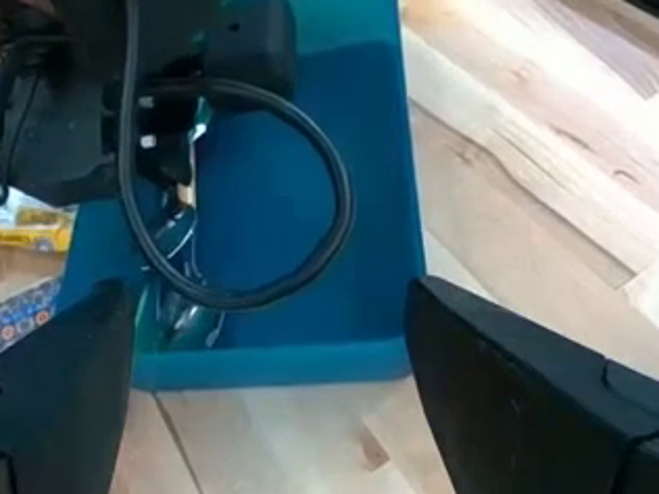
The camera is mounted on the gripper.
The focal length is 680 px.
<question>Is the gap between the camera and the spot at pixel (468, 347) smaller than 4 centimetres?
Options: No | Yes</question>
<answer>No</answer>
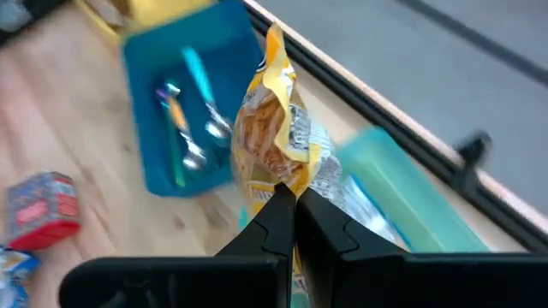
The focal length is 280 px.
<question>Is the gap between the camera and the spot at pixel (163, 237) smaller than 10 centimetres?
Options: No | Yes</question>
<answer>No</answer>
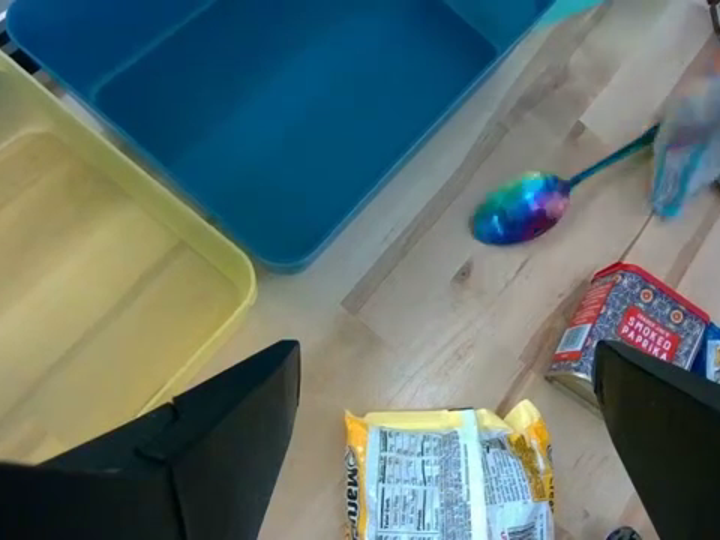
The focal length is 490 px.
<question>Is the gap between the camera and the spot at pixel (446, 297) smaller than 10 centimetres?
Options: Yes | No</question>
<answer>No</answer>
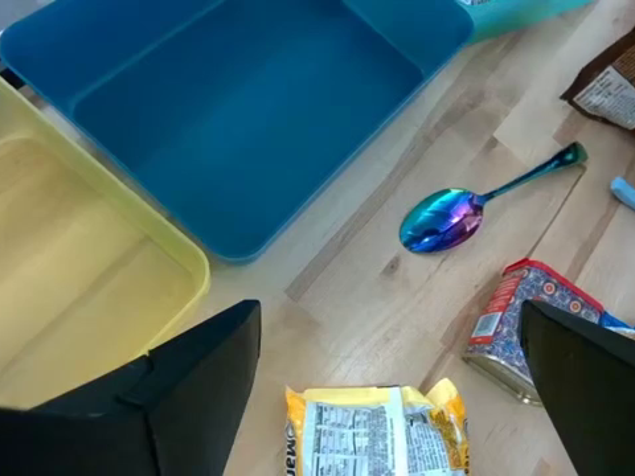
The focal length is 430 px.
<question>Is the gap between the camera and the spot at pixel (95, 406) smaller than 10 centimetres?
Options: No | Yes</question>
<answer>Yes</answer>
